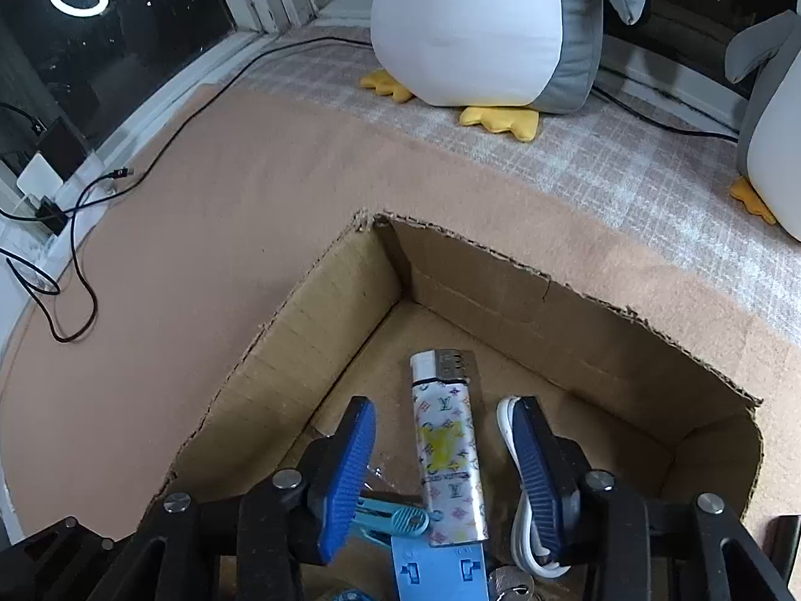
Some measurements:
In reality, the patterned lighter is 23 mm wide.
